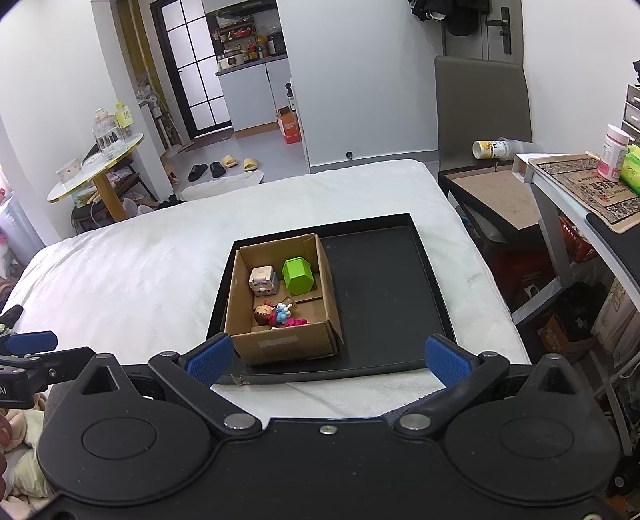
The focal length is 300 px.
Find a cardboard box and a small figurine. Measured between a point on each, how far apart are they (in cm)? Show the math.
Cardboard box: pixel (256, 343), depth: about 40.0 cm
Small figurine: pixel (263, 280), depth: about 52.6 cm
Difference in the image plane: about 8.4 cm
Depth difference = 52.6 - 40.0 = 12.6 cm
Total distance = sqrt(difference in the image plane^2 + depth difference^2) = sqrt(8.4^2 + 12.6^2) = 15.1 cm
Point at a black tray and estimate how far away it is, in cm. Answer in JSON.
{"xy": [390, 302], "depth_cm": 51.2}
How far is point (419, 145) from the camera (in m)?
1.74
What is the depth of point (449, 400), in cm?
6.3
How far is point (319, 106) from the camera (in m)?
1.59
